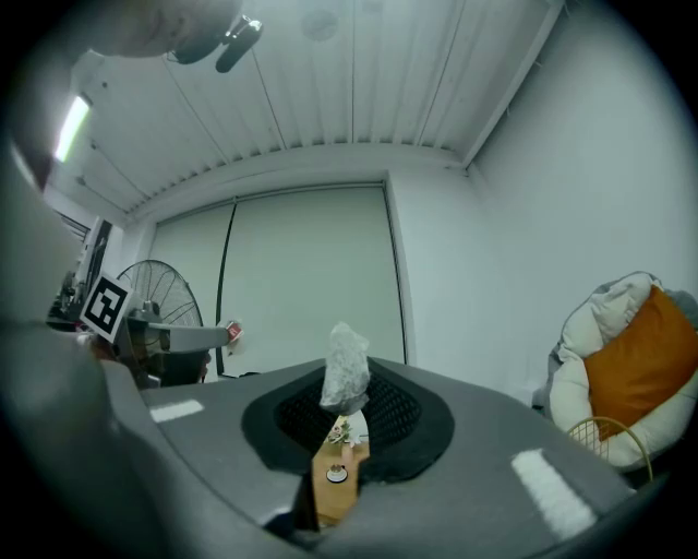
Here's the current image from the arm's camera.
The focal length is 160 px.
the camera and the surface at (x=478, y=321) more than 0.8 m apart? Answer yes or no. Yes.
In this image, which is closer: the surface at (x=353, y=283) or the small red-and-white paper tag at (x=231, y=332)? The small red-and-white paper tag at (x=231, y=332).
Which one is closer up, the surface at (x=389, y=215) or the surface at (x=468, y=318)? The surface at (x=468, y=318).
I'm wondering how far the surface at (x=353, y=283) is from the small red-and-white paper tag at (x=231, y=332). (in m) 1.23 m.
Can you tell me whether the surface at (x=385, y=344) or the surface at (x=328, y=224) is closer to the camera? The surface at (x=385, y=344).
